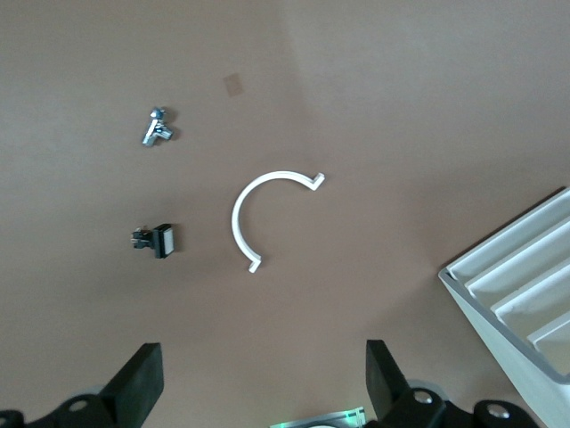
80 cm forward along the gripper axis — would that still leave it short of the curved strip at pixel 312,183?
Nope
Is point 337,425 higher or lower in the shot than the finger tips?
Point 337,425 is lower in the shot.
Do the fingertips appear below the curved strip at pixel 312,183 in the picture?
Yep.
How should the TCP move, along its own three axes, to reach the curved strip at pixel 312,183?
It's 0.048 m right, 0.083 m up and 0.390 m forward in the gripper's frame.
